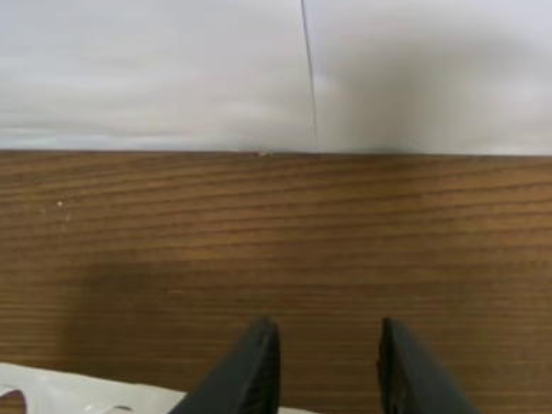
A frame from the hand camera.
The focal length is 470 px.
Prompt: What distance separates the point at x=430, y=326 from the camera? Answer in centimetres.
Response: Around 21.8 centimetres

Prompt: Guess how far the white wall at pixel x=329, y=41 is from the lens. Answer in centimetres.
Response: Around 20.9 centimetres

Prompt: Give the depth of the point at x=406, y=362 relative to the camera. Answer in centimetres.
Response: Around 7.7 centimetres

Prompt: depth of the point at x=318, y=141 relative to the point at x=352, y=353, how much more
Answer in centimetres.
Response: Around 4.9 centimetres

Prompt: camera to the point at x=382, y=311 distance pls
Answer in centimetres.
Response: Around 22.3 centimetres

